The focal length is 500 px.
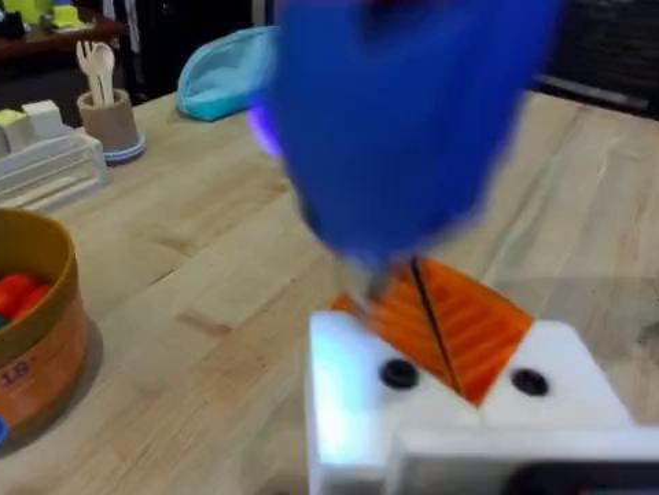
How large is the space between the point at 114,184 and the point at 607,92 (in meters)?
1.546

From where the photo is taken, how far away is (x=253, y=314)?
403 mm

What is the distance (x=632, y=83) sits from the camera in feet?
5.046

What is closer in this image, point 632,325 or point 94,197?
point 632,325

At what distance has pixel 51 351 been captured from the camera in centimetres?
27.4

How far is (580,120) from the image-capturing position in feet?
2.652

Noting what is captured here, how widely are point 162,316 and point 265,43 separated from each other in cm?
50.0

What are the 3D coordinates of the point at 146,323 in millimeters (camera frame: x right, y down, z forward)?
(-144, 60, 382)

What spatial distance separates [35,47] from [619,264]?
1409 mm

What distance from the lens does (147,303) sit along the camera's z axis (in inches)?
15.75

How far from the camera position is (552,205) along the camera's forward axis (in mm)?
587

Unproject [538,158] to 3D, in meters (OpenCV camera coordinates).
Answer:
(0.273, -0.116, 0.686)

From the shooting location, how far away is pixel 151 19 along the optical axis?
7.598 ft

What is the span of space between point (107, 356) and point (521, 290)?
350mm

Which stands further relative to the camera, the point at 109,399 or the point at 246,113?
the point at 246,113

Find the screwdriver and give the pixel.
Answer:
(401, 124)

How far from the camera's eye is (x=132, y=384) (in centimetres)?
33.5
